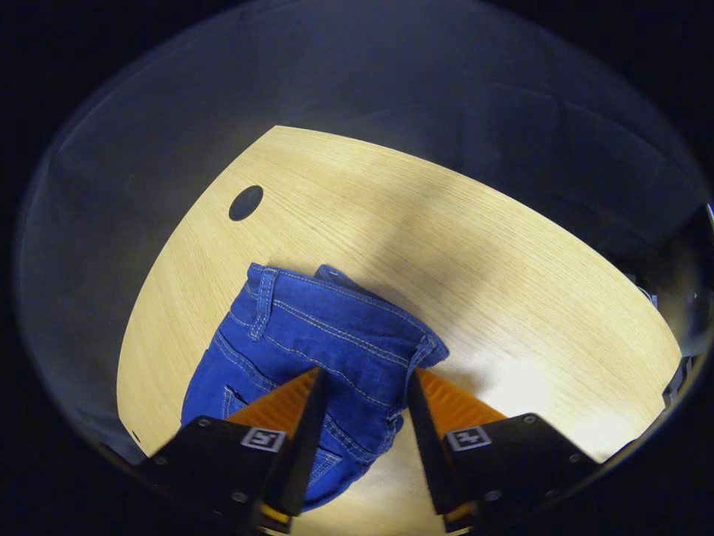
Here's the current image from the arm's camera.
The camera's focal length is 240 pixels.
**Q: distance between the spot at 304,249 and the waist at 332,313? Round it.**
8 centimeters

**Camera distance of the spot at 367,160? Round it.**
22 centimeters

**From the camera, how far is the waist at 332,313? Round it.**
15 centimeters

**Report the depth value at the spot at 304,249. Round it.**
20 centimeters

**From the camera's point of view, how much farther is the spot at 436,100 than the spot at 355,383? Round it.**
21 centimeters

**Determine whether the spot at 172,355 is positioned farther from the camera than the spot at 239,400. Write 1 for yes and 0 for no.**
1

